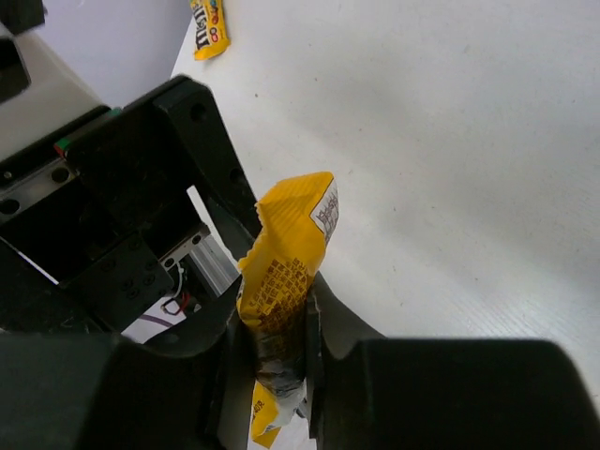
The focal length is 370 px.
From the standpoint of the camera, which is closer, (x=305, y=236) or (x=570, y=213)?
(x=305, y=236)

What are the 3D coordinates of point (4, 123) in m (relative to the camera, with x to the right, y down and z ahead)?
(-0.105, -0.038, 0.128)

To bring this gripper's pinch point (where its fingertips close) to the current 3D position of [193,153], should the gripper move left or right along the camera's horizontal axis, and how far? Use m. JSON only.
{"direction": "left", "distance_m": 0.038}

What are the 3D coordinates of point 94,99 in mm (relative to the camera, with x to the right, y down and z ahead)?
(-82, -52, 145)

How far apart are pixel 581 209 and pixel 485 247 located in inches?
2.72

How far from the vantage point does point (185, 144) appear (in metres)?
0.150

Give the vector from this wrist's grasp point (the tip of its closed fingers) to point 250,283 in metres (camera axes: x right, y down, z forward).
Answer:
(-0.008, -0.001, -0.044)

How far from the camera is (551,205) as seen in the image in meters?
0.266

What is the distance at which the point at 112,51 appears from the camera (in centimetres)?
62.6

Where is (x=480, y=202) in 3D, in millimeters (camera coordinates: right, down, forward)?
(148, -23, 300)

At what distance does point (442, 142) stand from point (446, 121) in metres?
0.018

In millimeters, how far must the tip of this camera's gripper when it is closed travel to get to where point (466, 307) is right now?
216

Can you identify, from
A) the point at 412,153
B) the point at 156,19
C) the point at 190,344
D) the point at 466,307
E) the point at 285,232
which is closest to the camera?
the point at 190,344

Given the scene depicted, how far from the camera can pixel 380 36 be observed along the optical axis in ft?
1.219

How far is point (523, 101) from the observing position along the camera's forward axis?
0.282m

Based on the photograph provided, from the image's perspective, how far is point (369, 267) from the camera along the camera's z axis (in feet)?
1.203

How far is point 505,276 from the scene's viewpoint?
284 millimetres

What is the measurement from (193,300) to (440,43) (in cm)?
46.8

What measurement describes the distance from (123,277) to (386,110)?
291 mm

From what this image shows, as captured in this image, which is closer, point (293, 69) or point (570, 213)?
point (570, 213)

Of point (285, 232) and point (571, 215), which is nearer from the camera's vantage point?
point (285, 232)

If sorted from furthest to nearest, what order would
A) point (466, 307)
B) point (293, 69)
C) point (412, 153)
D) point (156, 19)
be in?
point (156, 19), point (293, 69), point (412, 153), point (466, 307)

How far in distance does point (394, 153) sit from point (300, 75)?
17.0cm

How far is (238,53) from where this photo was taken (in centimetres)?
53.0

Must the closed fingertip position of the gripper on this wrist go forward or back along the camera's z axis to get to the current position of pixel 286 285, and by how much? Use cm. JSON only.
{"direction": "back", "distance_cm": 4.3}

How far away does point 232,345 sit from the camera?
8.6cm

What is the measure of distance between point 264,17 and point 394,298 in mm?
406
